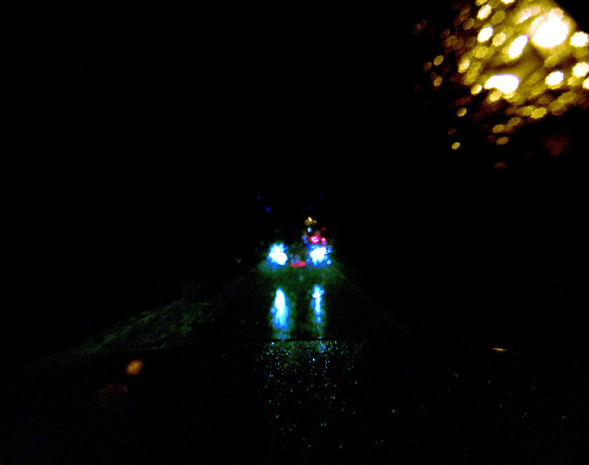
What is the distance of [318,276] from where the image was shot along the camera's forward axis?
26.8 feet

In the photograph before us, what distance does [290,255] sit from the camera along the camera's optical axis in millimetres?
7718

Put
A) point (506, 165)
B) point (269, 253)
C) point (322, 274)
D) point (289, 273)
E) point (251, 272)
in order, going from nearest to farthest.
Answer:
point (289, 273) → point (322, 274) → point (251, 272) → point (506, 165) → point (269, 253)

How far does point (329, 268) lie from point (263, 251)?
10.1 meters

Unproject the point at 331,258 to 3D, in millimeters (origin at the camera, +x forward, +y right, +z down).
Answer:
(13306, 2292, 1551)

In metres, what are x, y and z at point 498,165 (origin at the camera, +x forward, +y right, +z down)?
(10.15, 9.95, -3.41)

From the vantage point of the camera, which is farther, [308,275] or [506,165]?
[506,165]

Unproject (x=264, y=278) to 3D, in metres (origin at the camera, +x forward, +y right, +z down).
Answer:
(8.01, -1.22, 1.71)

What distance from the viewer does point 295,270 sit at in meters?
7.75

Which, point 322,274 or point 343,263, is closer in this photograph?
point 322,274

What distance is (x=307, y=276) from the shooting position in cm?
805

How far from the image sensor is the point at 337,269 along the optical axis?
9.60m

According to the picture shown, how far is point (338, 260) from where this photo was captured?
12.5 meters

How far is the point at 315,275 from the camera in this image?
27.2 ft

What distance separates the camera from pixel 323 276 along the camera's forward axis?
8.10 meters

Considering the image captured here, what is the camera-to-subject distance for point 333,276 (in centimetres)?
797

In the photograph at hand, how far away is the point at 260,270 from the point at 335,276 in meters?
3.86

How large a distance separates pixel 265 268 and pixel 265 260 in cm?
225

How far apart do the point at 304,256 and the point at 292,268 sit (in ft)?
2.15

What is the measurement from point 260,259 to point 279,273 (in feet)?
21.2

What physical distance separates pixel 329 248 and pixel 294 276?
598 inches

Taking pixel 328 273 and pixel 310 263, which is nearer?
pixel 310 263

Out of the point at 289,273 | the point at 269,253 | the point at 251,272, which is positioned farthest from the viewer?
the point at 269,253
